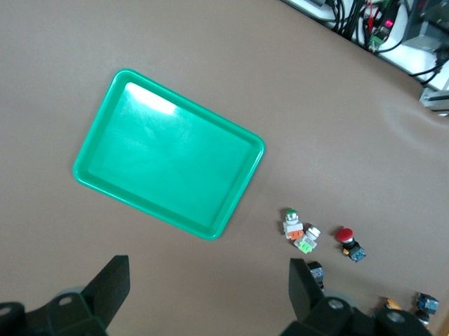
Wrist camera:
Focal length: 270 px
Is the width of the green tray above 82 cm?
[1] Yes
[2] No
[2] No
camera to the green tray distance pls
[1] 210.1 cm
[2] 58.1 cm
[3] 30.5 cm
[4] 110.5 cm
[2] 58.1 cm
